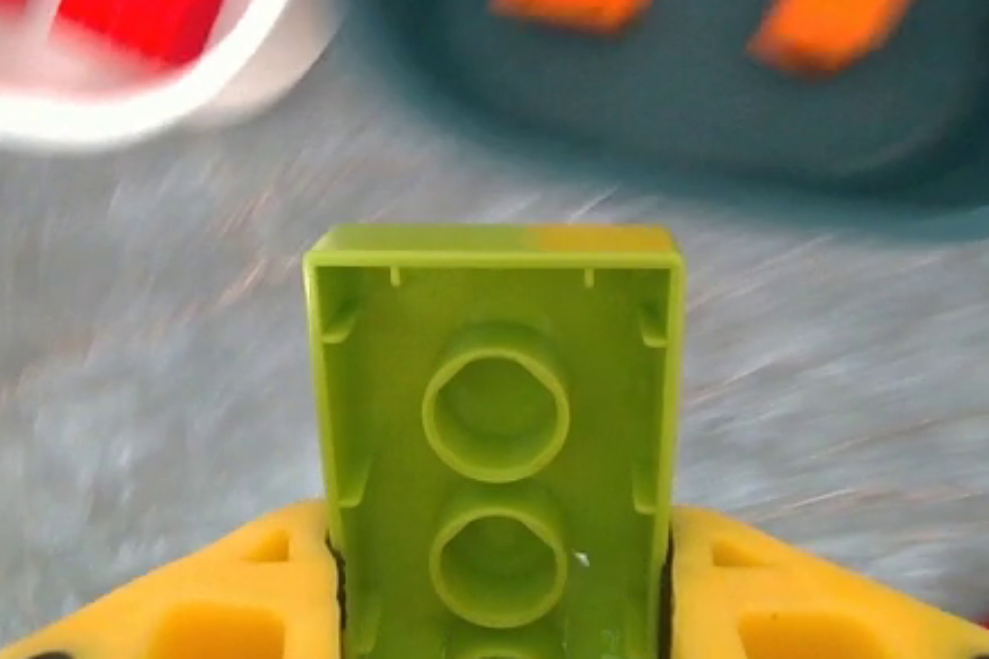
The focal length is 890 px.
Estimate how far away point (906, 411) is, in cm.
22.3
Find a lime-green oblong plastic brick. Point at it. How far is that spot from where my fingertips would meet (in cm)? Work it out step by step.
Where the fingertips would meet: pixel (520, 556), depth ≈ 9.3 cm
Lime-green oblong plastic brick: pixel (495, 362), depth ≈ 7.9 cm
Forward = object depth - fingertip depth = 7.9 - 9.3 = -1.4 cm
Right of the fingertips ≈ -0.2 cm
Down from the fingertips ≈ -2.3 cm
Total distance = sqrt(forward^2 + right^2 + down^2) = sqrt((-1.4)^2 + (-0.2)^2 + (-2.3)^2) = 2.7 cm
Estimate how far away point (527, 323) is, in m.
0.08
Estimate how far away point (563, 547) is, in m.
0.08
